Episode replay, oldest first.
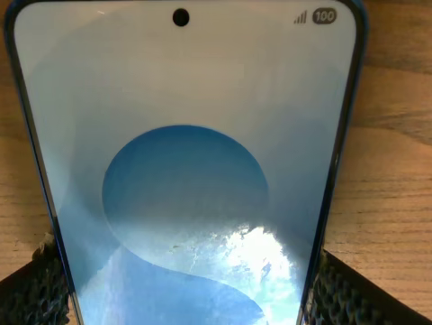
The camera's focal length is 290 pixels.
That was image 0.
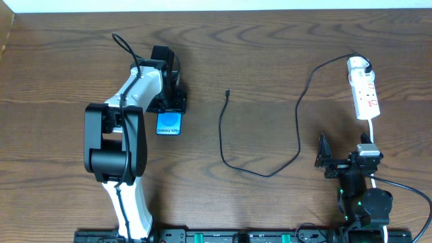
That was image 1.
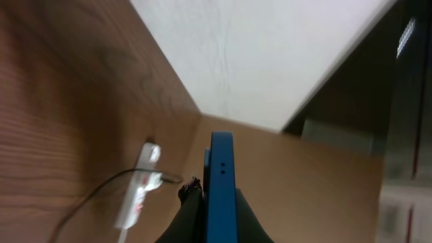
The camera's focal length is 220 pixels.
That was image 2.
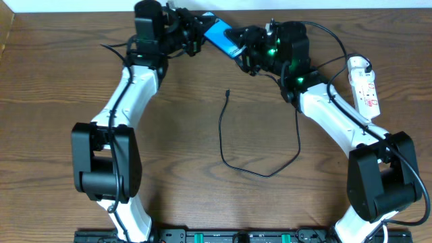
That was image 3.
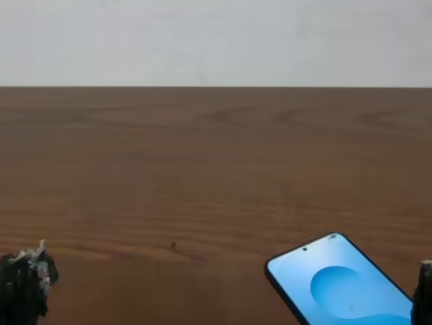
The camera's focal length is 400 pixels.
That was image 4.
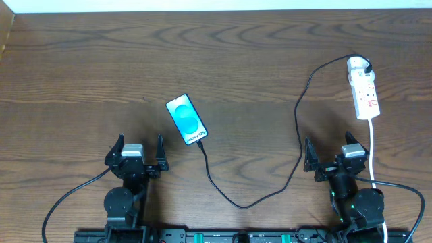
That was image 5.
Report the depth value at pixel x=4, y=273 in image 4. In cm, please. 9
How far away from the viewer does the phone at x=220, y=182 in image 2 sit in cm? 7
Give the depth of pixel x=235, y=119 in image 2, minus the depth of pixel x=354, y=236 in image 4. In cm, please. 58
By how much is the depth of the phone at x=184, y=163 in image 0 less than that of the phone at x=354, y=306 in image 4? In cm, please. 20
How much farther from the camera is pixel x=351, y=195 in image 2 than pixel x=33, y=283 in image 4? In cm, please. 71
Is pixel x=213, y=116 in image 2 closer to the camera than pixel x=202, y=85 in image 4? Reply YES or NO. NO
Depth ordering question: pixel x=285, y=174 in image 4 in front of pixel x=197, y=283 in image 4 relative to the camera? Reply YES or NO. NO
